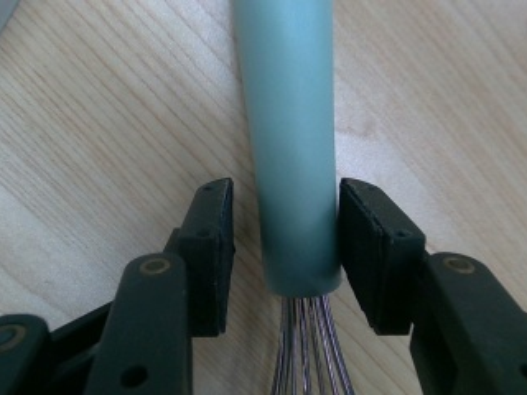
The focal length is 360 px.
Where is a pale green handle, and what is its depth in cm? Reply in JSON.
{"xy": [282, 27], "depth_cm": 7.4}
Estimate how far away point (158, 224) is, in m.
0.11
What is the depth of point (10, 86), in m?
0.10
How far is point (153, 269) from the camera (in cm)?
6.8
